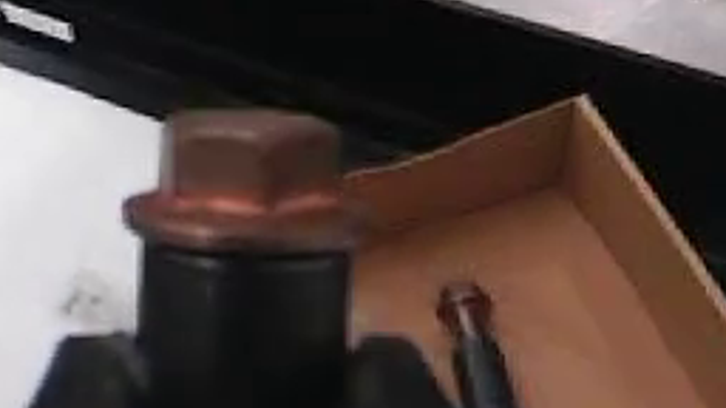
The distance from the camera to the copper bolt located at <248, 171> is 11.3 centimeters.
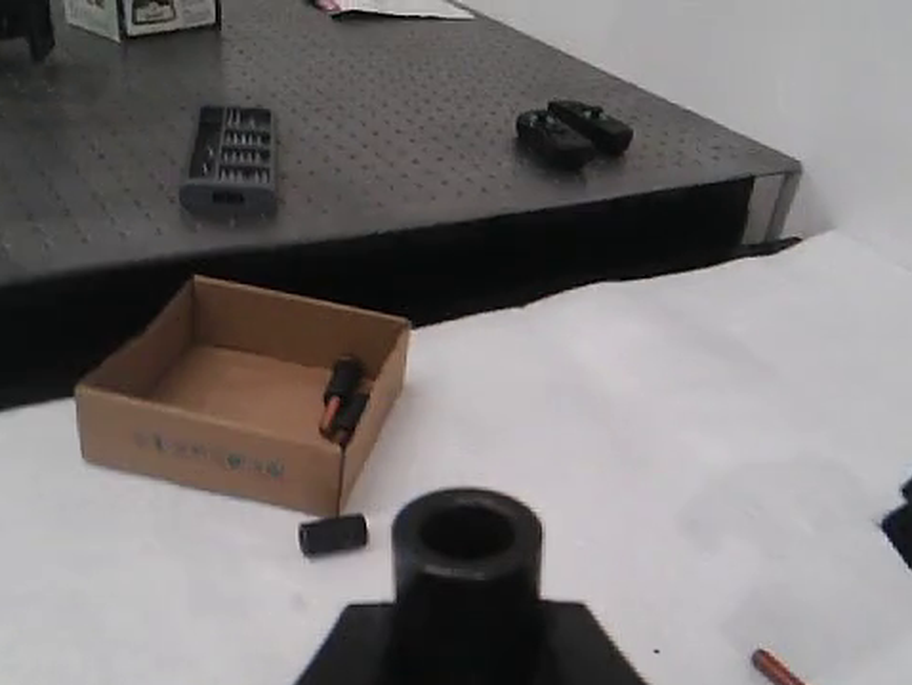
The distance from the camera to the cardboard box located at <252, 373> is 59.5 centimeters.
